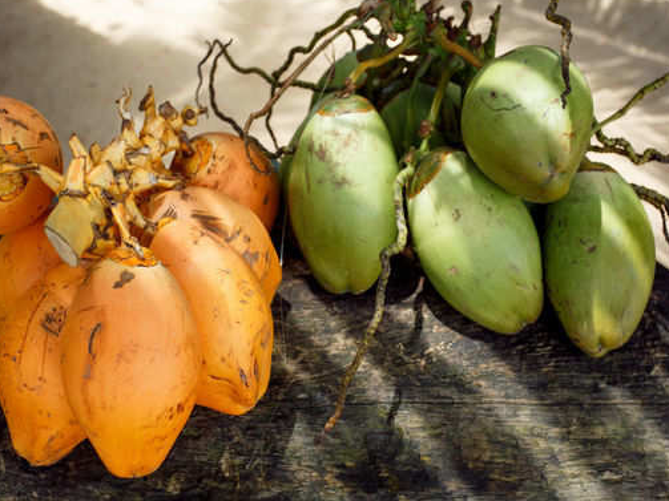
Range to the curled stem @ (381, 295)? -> 1.117 metres.
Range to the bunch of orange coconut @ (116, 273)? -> 1.021 metres.
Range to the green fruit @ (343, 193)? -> 1.191 metres.
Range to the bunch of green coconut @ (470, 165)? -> 1.187 metres.
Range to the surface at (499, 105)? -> 1.123 metres.
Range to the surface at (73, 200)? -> 1.037 metres.
